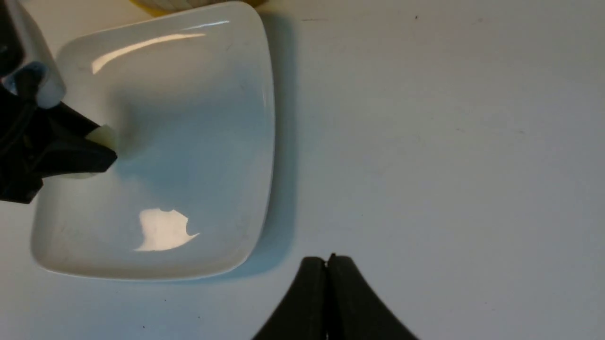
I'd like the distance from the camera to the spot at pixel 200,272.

I'd say 347mm.

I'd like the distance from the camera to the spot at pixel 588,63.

I'd say 296mm.

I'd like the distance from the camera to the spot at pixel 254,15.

I'd say 358mm.

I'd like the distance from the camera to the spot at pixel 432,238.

I'd say 304mm.

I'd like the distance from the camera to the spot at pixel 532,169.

I'd say 294mm.

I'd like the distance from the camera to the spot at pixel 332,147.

I'd say 340mm.

